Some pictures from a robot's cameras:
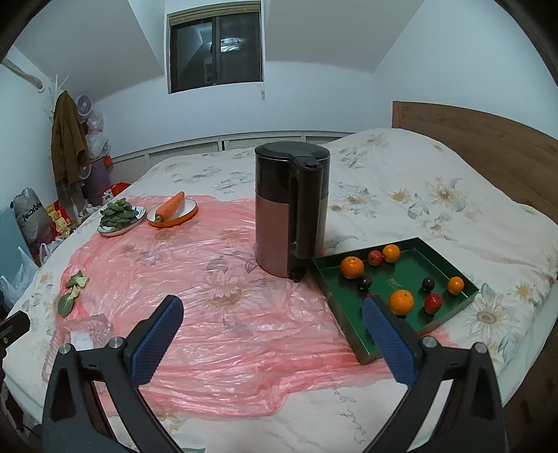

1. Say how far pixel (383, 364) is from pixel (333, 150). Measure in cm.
Around 120.6 cm.
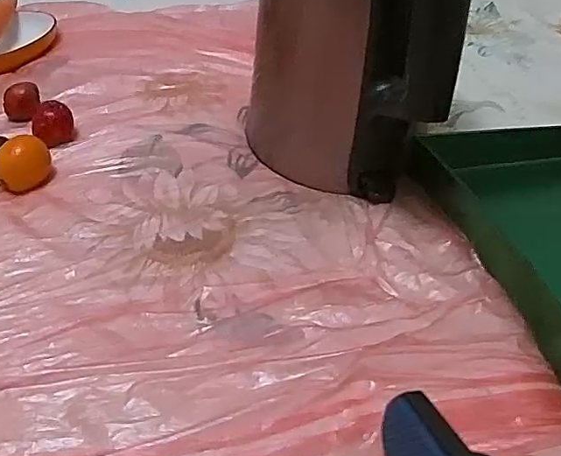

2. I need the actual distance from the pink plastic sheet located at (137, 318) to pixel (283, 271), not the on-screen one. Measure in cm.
Best guess: 8.5 cm.
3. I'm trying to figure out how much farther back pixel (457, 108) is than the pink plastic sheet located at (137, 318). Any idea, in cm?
21.8 cm.
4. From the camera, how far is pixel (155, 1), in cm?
63.4 cm from the camera.
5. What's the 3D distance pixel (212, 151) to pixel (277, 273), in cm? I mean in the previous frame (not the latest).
Just about 191.1 cm.
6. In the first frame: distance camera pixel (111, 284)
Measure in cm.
Its depth is about 36.3 cm.
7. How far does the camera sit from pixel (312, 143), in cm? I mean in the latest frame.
That's 37.1 cm.
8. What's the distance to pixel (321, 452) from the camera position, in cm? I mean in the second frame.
20.3 cm.
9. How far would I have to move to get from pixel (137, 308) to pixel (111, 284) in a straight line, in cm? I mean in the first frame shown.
Best guess: 12.4 cm.
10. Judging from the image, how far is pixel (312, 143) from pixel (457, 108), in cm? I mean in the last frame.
Roughly 18.4 cm.
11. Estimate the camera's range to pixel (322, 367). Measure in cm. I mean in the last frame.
Looks like 23.8 cm.
